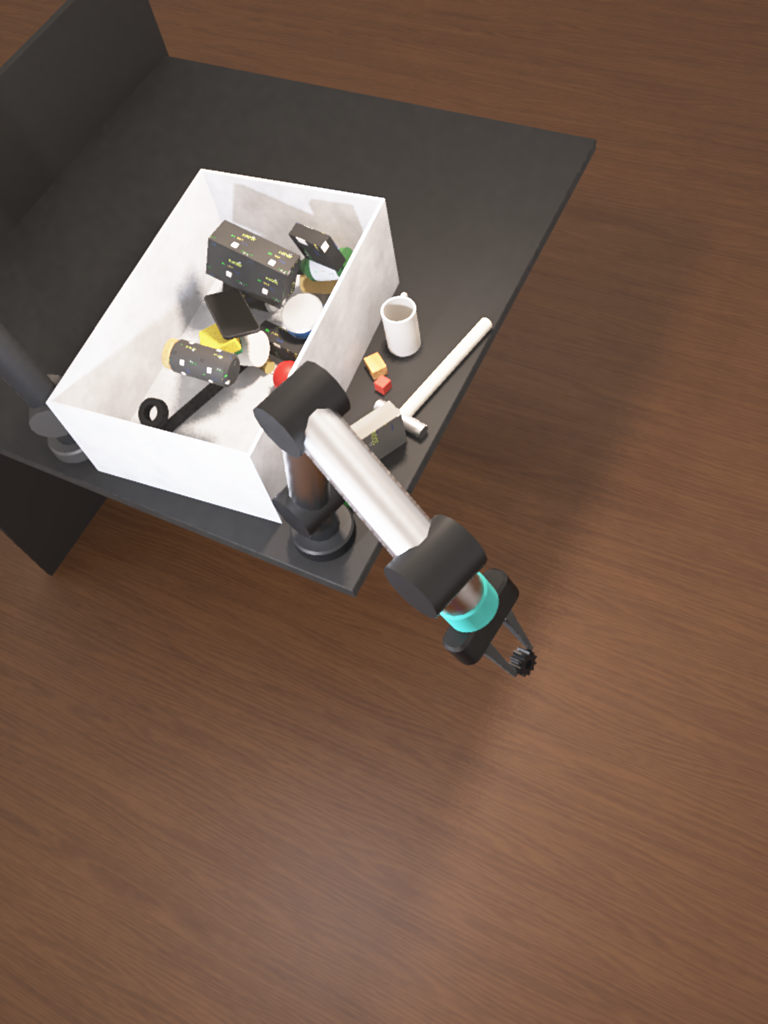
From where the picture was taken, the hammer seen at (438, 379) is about 1.71 m away.
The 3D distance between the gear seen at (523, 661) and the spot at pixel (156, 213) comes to 1.42 m.
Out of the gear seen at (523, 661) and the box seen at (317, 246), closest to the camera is the gear.
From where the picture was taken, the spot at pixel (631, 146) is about 3.25 m away.
